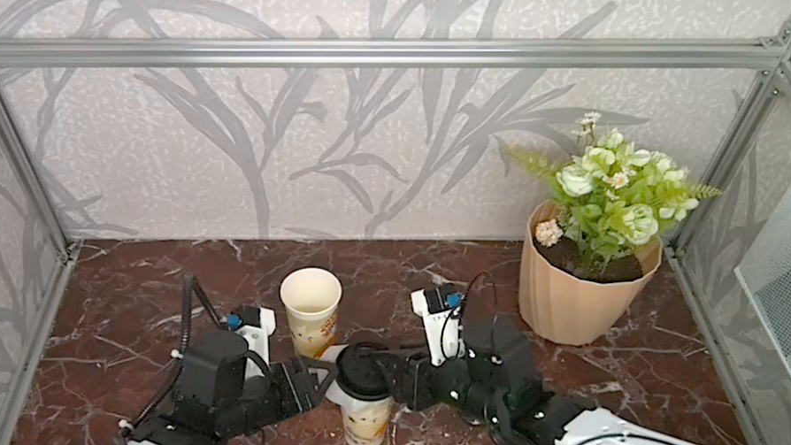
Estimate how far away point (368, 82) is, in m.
1.03
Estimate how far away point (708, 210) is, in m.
1.17
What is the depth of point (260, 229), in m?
1.26
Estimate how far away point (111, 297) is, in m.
1.16
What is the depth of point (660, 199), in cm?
87.8
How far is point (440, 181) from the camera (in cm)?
118.0
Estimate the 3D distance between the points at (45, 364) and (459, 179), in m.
0.77
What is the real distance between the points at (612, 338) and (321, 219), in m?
0.56
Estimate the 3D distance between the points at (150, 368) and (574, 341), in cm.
69.5
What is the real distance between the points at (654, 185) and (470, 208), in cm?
38.7
